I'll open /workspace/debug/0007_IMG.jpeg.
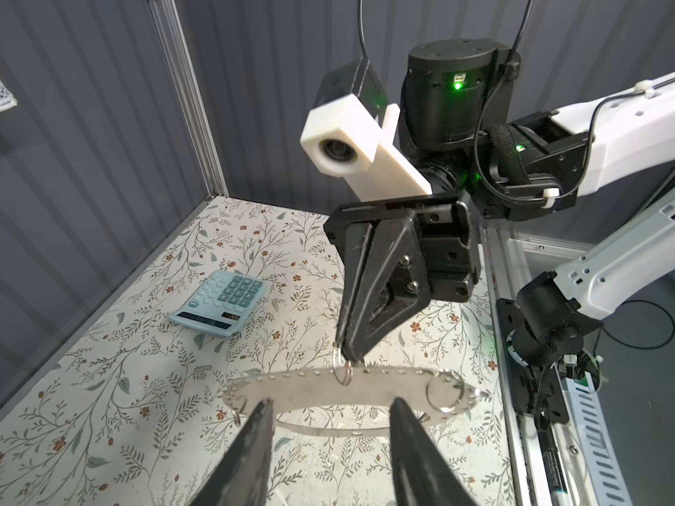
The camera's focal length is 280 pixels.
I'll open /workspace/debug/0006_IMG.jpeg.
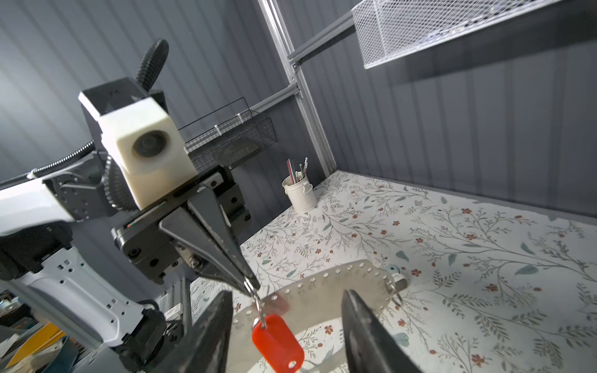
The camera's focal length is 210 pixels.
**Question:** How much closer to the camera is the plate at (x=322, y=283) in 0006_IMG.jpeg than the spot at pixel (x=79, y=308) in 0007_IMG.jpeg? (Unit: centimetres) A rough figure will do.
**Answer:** 38 centimeters

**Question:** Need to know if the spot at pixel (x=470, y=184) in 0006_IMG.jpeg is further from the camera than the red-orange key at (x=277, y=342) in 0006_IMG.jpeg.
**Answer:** yes

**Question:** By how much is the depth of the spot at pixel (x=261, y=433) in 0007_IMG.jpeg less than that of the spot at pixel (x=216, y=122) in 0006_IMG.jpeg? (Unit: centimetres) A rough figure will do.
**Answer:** 65 centimeters

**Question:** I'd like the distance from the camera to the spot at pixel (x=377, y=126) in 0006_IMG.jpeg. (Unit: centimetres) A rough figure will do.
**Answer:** 66 centimeters

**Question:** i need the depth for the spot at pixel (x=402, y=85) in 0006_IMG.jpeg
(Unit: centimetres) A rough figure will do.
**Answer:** 53 centimeters

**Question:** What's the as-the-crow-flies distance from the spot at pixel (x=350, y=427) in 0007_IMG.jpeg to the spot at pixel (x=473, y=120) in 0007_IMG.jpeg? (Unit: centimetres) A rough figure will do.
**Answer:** 39 centimeters

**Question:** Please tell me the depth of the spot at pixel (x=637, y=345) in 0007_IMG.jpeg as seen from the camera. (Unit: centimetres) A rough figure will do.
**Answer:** 50 centimeters

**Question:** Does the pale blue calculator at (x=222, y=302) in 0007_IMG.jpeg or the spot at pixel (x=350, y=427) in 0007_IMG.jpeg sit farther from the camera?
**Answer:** the pale blue calculator at (x=222, y=302) in 0007_IMG.jpeg

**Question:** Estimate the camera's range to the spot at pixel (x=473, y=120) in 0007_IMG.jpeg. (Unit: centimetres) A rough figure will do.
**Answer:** 22 centimeters

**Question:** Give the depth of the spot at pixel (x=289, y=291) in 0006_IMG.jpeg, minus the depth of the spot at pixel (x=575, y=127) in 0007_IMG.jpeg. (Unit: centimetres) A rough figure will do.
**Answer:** -11 centimeters

